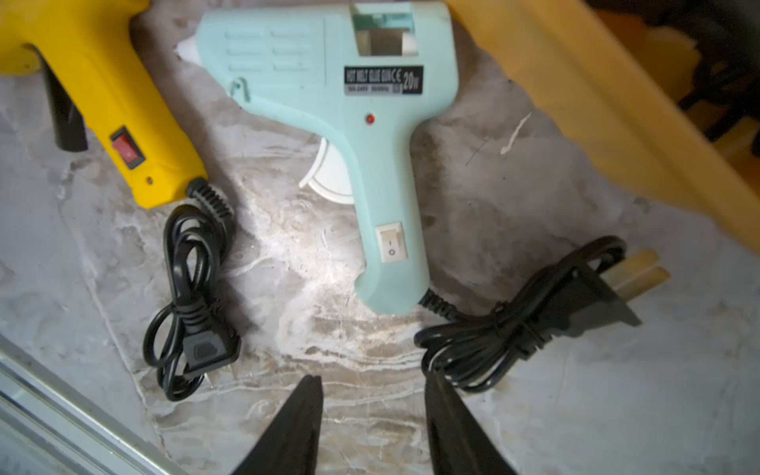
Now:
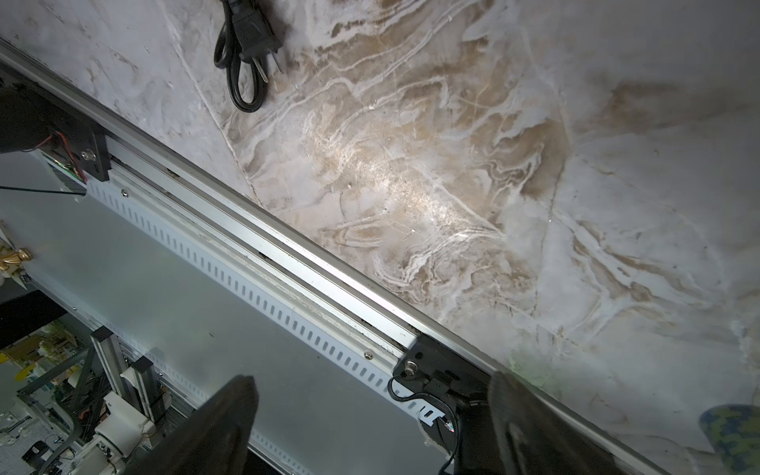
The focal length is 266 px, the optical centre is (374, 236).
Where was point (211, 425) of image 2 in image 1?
on the gripper
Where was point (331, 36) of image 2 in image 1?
[305, 352]
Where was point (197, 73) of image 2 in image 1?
[112, 313]
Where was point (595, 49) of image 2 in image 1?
[551, 453]
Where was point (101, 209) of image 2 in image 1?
out of view
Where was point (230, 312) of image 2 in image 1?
out of view
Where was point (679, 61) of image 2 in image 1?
out of view
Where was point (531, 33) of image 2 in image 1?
[502, 424]
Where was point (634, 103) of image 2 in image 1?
out of view
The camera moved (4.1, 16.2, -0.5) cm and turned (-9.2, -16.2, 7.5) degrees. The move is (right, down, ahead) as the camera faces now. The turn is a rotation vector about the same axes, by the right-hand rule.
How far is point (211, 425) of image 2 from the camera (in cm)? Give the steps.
In image 1: it moves with the camera, so can't triangulate
Depth by eye ≈ 7.2 cm
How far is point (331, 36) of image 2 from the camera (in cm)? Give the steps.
In image 1: (305, 352)
Lens distortion: small, but non-square pixels can throw off triangulation
Depth by eye ≈ 17.5 cm
